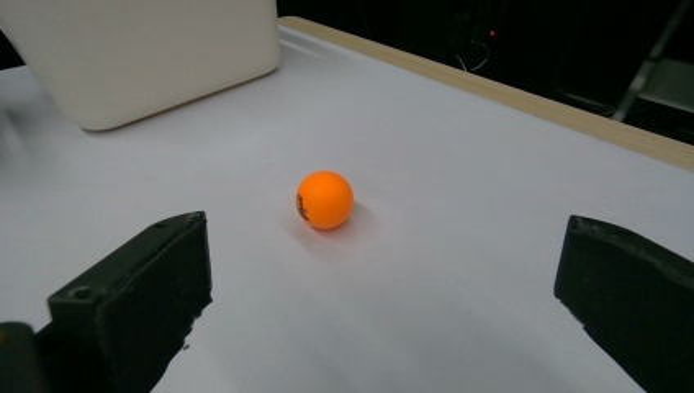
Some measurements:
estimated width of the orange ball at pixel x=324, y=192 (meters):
0.037
